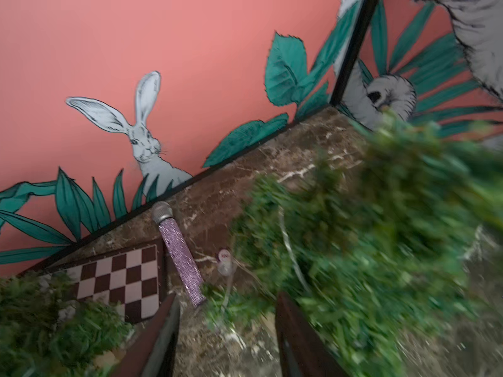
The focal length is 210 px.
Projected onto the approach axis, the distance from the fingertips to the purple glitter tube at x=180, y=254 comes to 27 cm.
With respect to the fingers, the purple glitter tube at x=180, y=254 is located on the left.
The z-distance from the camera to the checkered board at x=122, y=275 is 44 cm.
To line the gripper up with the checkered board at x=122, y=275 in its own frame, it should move 21 cm to the left and 27 cm down.
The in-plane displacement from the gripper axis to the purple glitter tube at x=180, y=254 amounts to 10 cm to the left and 24 cm down.
